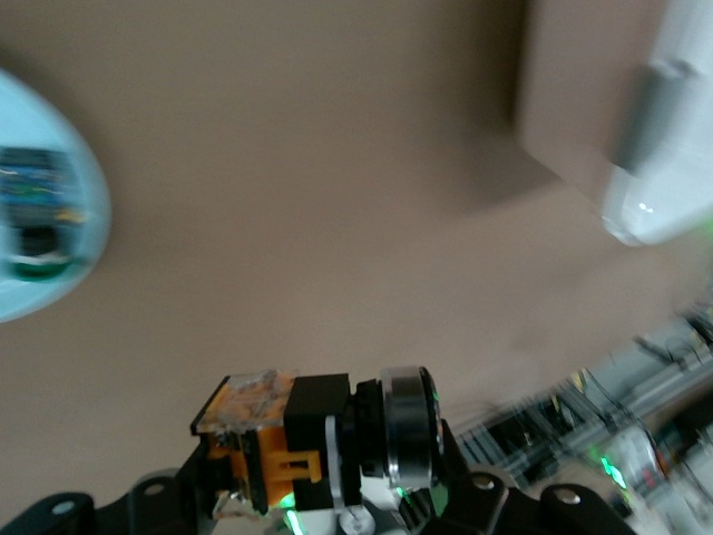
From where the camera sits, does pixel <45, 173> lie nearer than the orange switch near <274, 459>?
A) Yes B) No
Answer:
B)
